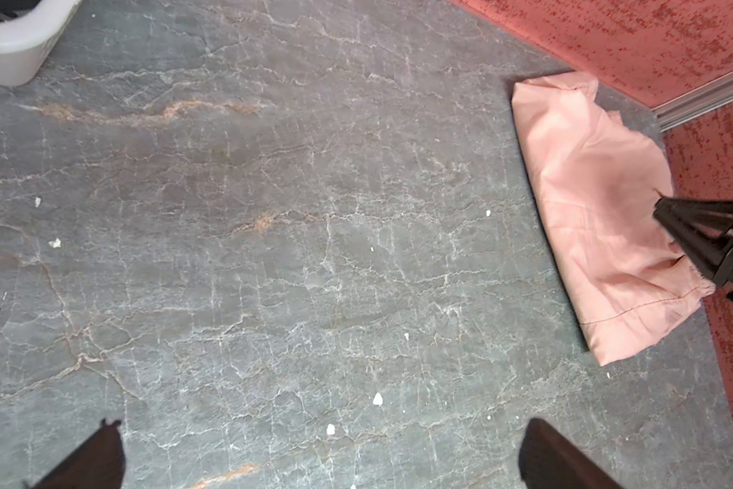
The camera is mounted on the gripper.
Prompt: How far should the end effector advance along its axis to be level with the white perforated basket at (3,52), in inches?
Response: 5.6

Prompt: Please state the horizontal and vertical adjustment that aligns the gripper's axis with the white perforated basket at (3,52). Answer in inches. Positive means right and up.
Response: -5.8, 2.6

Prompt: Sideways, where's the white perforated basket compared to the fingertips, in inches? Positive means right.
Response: -5.8

